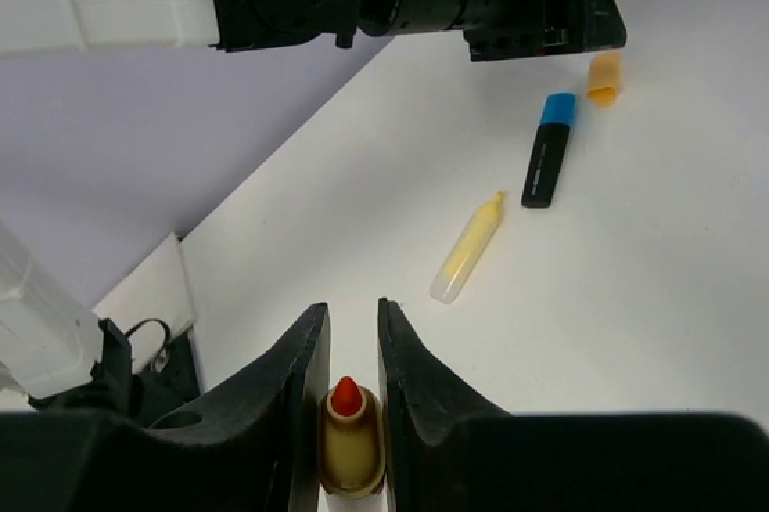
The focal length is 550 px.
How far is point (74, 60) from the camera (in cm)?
58.3
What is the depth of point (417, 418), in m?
0.072
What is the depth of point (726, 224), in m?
0.342
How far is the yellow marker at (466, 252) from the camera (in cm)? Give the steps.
Actual size ≈ 10.5 cm
Edges: (438, 300), (502, 191)
Apparent size = √((502 - 438)² + (300 - 191)²) = 126 px
Distance from the camera = focal length · actual size / apparent size = 550 · 10.5 / 126 = 45.8 cm
